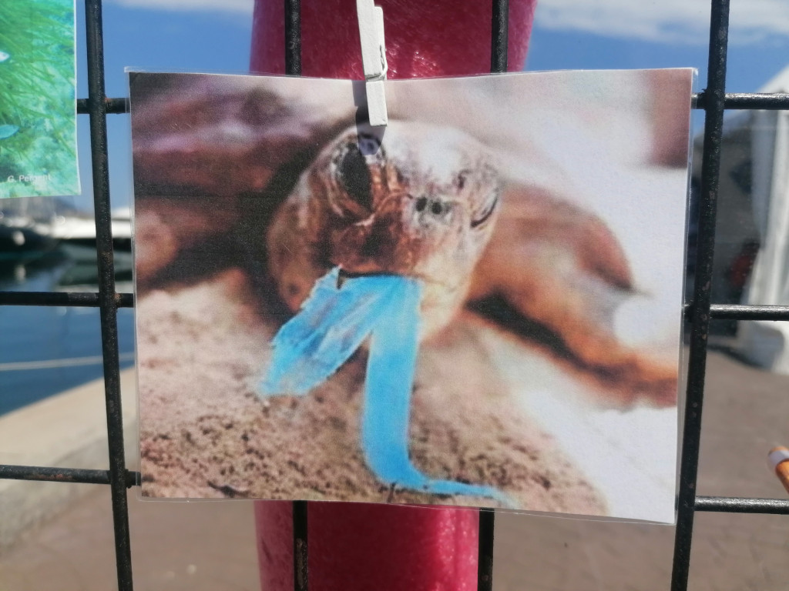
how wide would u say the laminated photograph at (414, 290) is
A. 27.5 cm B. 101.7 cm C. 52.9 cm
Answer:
A
